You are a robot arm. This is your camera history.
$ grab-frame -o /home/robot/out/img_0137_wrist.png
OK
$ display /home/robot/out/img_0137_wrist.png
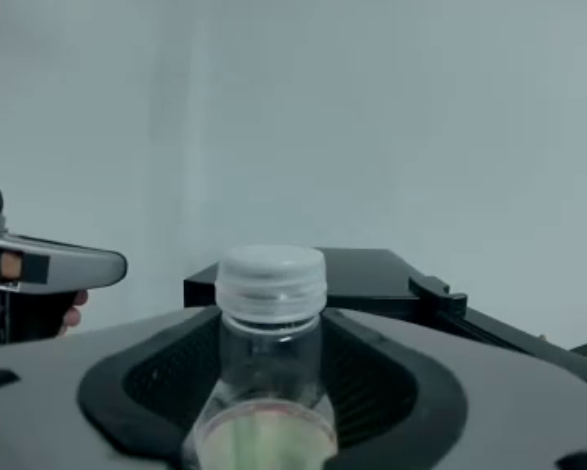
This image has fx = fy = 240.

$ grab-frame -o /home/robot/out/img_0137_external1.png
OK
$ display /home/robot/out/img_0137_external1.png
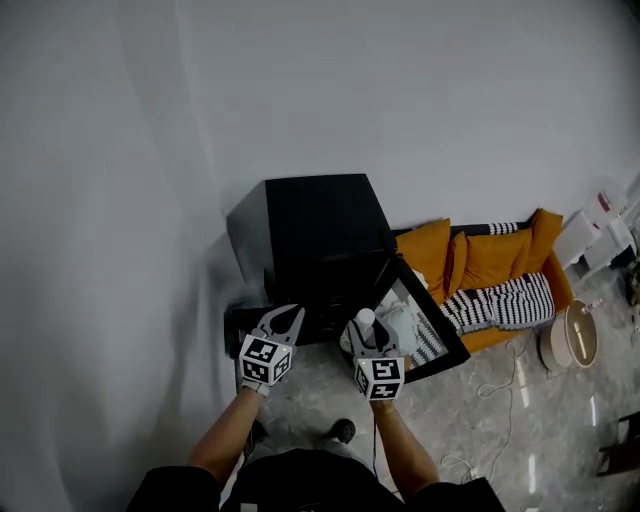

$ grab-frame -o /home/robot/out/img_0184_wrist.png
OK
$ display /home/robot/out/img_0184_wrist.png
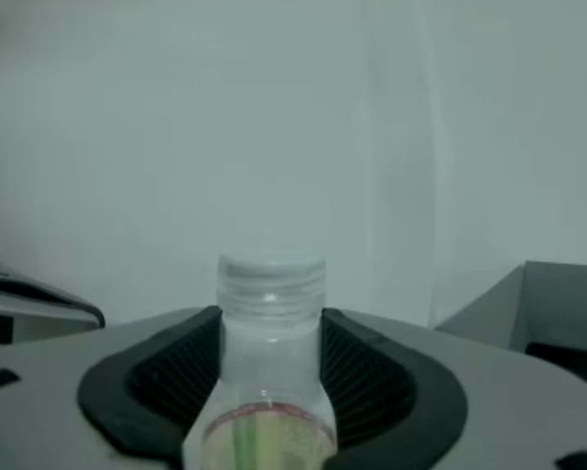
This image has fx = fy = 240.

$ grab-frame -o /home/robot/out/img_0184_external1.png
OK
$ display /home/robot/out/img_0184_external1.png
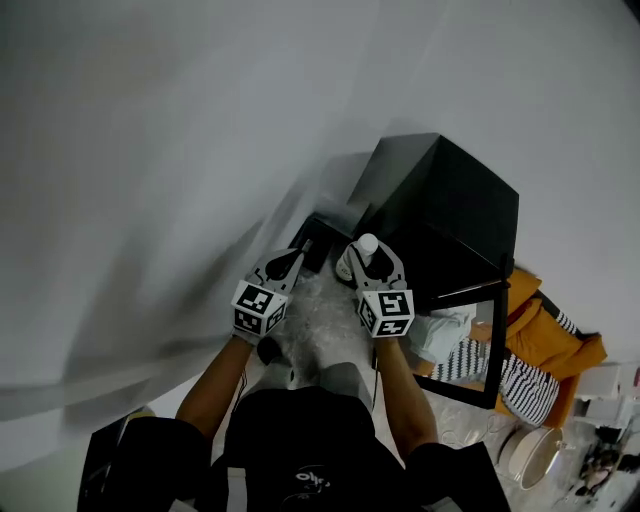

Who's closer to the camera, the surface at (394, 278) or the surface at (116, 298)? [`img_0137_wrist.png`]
The surface at (394, 278) is the nearer one.
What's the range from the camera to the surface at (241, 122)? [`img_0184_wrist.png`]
That's 0.336 m.
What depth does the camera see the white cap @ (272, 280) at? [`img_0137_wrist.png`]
Around 0.093 m.
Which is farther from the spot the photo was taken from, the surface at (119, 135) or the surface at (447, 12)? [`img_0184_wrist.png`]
It would be the surface at (447, 12).
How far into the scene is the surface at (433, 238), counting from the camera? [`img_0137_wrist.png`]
That's 0.617 m.
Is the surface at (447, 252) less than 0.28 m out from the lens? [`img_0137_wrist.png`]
no
